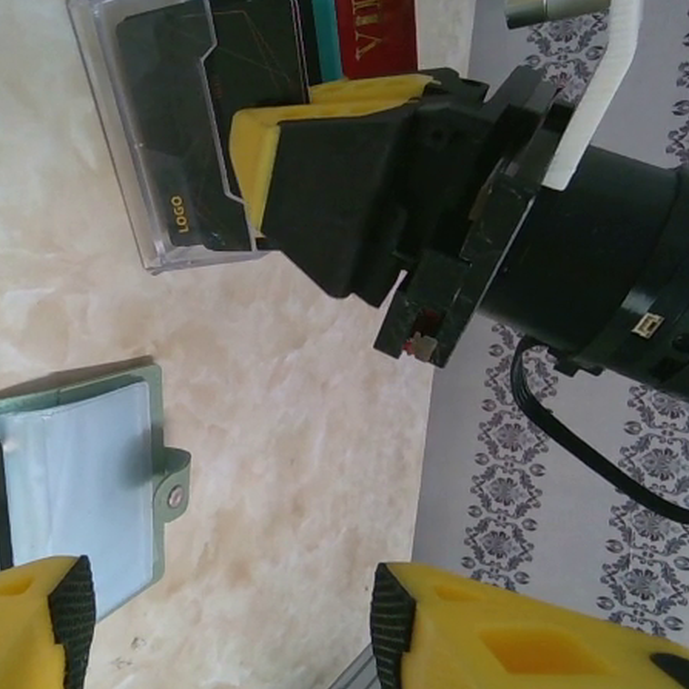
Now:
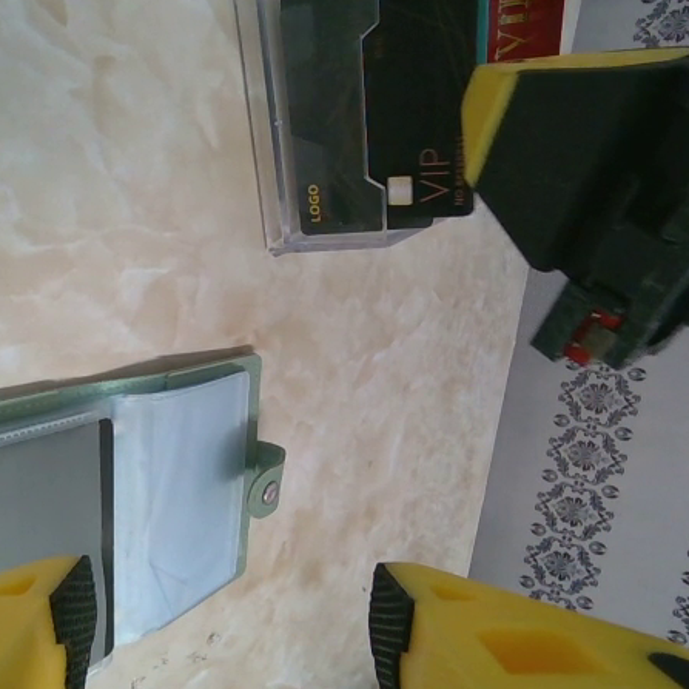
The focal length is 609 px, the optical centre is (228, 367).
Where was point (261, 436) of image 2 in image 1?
[168, 443]
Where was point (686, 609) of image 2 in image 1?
[612, 575]
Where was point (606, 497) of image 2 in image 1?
[534, 475]
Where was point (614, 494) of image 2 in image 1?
[541, 471]
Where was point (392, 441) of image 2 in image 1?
[314, 437]
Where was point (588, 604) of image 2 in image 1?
[524, 579]
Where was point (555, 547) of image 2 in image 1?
[491, 527]
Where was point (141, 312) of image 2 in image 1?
[27, 331]
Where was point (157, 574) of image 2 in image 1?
hidden
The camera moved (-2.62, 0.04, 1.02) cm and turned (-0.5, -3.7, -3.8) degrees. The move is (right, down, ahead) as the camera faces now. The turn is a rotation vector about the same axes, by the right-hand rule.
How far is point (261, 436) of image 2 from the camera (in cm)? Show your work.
Same point in image 1: (168, 443)
Lens distortion: small
Without the rotation = (168, 443) rotated by (0.5, 3.7, 3.8) degrees = (203, 434)
Shift in x = 203 - 261 = -58 px
Pixels from centre = 203 - 228 = -25 px
Depth = (focal length * move right - pixels from centre * move ahead) / shift = (609 * (-2.62) - (-25) * 1.02) / (-58) = (-1595.58 - (-25.5)) / (-58) = -1570.08 / (-58) = 27.1 cm
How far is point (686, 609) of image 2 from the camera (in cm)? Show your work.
Same point in image 1: (612, 575)
Lens distortion: too large to triangulate
Estimated depth ≈ 56.5 cm
